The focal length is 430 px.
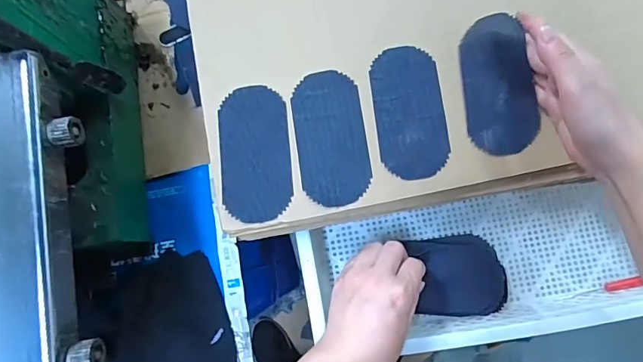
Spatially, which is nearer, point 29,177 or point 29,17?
point 29,177

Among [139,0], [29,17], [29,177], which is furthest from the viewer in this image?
[139,0]

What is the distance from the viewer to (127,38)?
54.8cm

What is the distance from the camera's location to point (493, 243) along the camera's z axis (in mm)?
454

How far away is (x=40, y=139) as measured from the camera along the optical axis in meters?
0.339

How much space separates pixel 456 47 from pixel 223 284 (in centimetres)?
37.6

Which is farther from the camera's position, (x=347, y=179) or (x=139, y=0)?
(x=139, y=0)

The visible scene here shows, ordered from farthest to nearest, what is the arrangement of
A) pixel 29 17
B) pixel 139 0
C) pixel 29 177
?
pixel 139 0
pixel 29 17
pixel 29 177

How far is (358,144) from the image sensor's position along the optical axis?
0.408m

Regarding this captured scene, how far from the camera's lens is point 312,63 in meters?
0.428

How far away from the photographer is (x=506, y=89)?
398 mm

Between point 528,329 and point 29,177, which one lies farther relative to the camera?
point 528,329

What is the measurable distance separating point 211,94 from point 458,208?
285 millimetres

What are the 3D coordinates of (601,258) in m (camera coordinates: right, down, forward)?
(0.299, 0.082, 0.442)

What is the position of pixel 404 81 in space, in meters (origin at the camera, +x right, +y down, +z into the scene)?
(0.082, -0.098, 0.414)

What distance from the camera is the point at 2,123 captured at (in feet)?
1.106

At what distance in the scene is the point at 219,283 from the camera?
523mm

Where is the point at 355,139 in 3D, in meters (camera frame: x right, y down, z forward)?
(0.033, -0.040, 0.409)

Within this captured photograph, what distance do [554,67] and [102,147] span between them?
451mm

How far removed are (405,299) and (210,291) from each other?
259 mm

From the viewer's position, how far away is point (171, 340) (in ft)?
1.698

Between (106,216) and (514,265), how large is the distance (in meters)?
0.439

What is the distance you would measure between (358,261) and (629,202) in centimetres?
22.3
